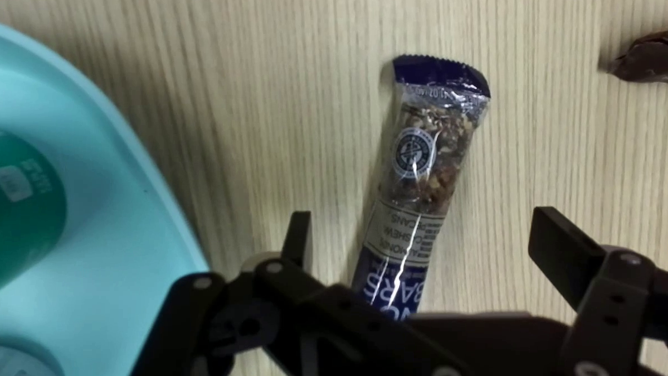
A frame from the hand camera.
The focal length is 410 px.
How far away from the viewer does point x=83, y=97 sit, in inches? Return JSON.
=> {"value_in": 5.9}
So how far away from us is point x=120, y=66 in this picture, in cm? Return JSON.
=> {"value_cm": 15.8}
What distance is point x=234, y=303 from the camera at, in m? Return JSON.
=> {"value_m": 0.112}
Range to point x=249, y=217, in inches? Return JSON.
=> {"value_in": 7.1}
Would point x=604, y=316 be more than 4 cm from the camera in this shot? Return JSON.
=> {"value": true}
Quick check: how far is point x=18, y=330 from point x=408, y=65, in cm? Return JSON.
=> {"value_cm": 19.6}
